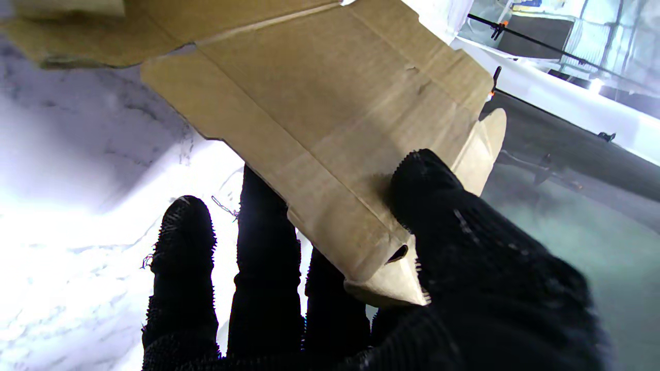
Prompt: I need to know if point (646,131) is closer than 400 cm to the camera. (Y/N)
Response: Y

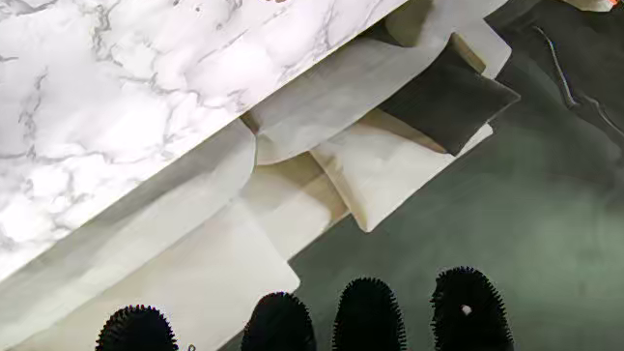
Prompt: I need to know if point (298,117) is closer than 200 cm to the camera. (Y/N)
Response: Y

